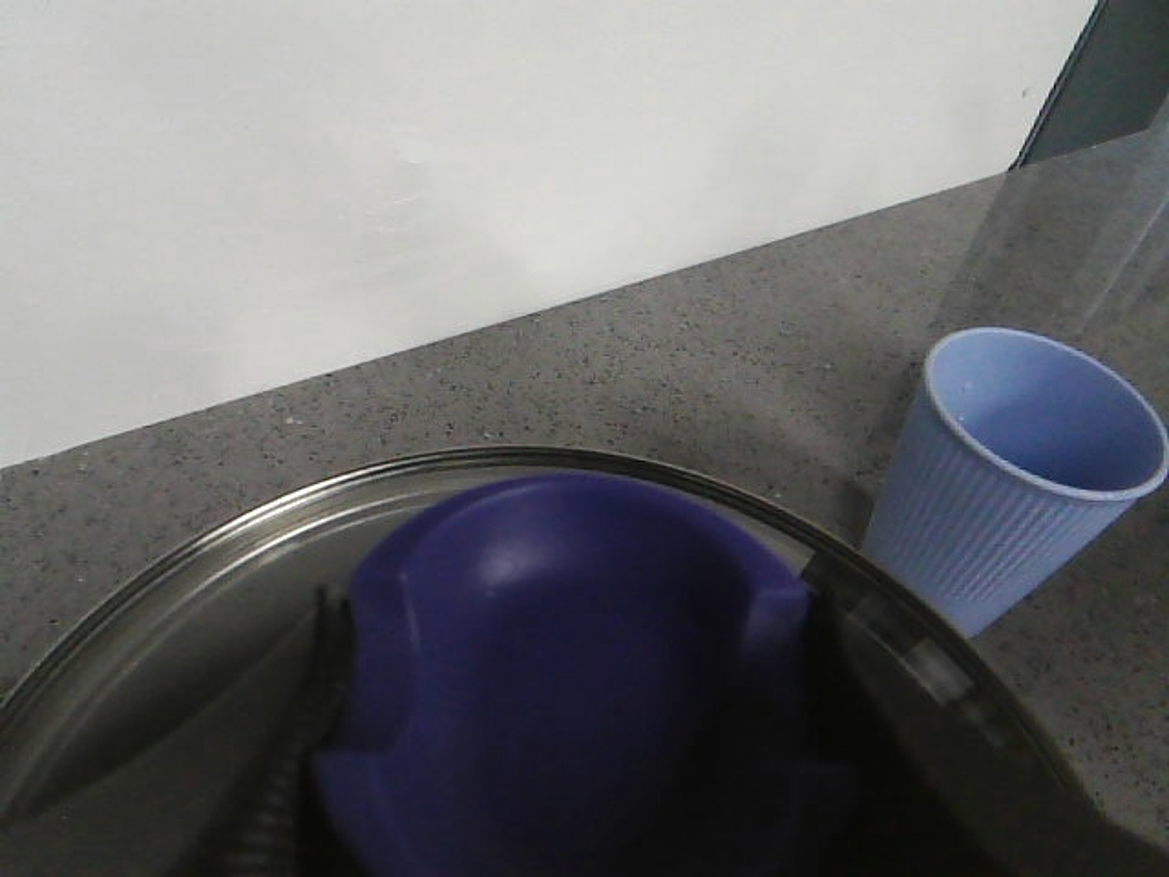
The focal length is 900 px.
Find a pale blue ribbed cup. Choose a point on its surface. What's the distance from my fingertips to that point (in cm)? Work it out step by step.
Where the fingertips would meet: at (582, 658), depth ≈ 11.6 cm
Pale blue ribbed cup: at (1029, 446), depth ≈ 34.0 cm
Forward = object depth − fingertip depth = 34.0 − 11.6 = 22.4 cm
Right of the fingertips ≈ 16.7 cm
Down from the fingertips ≈ -1.6 cm
Straight-line distance = √(forward² + right² + down²) = √(22.4² + 16.7² + (-1.6)²) = 28.0 cm
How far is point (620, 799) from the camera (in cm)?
10.5
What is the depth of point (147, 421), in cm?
37.2
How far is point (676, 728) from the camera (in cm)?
11.0
